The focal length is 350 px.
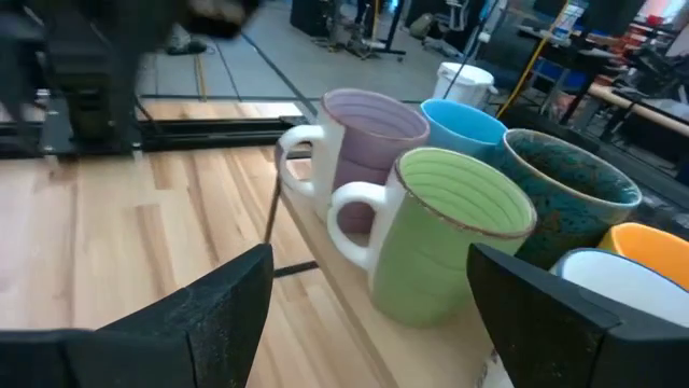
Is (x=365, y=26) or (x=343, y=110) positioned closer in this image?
(x=343, y=110)

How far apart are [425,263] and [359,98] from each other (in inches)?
6.46

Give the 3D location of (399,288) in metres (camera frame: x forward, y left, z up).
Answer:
(0.215, -0.036, -0.057)

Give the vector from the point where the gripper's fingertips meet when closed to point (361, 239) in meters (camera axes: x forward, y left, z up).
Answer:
(0.190, -0.006, -0.019)

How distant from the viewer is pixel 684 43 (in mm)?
3970

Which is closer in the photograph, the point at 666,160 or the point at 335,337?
the point at 335,337

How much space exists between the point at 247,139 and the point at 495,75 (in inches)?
127.31

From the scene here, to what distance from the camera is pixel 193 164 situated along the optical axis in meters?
0.57

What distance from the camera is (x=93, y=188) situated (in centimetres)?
47.4

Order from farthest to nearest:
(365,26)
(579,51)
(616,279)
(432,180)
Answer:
(365,26), (579,51), (432,180), (616,279)

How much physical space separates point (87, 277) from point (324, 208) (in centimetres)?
28.2

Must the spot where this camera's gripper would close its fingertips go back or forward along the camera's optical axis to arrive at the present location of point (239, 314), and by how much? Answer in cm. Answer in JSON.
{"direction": "back", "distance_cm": 3.1}

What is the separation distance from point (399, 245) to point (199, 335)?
0.15 meters

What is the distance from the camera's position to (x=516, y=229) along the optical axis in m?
0.20

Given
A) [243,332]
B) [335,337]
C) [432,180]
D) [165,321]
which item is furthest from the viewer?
[335,337]

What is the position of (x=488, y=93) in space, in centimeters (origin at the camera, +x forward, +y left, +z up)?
(282.8, -119.6, 84.2)

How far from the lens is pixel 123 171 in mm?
514

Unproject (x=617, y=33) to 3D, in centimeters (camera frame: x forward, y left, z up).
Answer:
(268.5, -215.1, 126.6)

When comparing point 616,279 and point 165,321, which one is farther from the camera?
point 616,279

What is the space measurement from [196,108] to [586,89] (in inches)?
118.82

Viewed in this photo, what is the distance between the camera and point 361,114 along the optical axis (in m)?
0.30

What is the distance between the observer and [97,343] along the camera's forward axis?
39 millimetres

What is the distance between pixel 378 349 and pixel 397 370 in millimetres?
17

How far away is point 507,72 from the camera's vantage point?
3.23m

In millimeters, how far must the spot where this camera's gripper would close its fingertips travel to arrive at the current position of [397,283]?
113

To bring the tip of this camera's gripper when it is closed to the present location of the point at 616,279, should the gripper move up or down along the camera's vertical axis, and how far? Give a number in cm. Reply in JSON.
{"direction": "down", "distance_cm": 2.1}

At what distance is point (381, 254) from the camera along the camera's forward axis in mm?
219
